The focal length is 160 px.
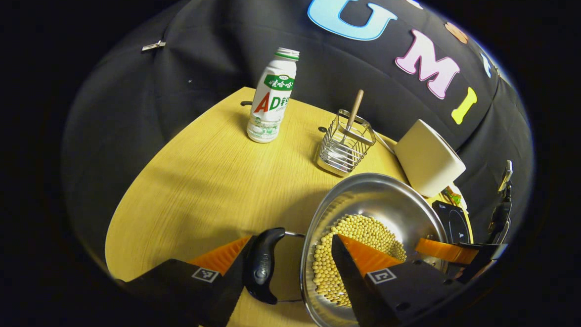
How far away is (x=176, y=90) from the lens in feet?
1.482

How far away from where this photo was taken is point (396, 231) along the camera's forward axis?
0.710ft

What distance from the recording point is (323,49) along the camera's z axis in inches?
16.42

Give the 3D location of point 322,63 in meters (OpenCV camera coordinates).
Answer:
(0.111, -0.417, 0.461)

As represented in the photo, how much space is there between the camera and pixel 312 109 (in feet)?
1.679

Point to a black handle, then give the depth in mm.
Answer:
(262,264), 93 mm

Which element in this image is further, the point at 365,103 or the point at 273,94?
the point at 365,103

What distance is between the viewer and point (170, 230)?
128mm

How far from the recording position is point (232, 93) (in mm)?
534

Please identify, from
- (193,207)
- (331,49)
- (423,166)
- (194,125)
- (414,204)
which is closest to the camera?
(193,207)

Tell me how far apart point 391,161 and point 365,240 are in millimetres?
343

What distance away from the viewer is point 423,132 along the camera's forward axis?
34.5 cm

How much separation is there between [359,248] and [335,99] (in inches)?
24.01

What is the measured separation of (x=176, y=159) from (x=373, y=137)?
0.333 metres

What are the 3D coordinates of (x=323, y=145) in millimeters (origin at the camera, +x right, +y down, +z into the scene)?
(63, -40, 294)

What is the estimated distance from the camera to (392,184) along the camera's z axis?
21.8 cm

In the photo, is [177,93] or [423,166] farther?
[177,93]

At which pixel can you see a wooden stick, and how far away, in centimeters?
[354,109], 29.3 centimeters

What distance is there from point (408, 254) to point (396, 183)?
0.531ft
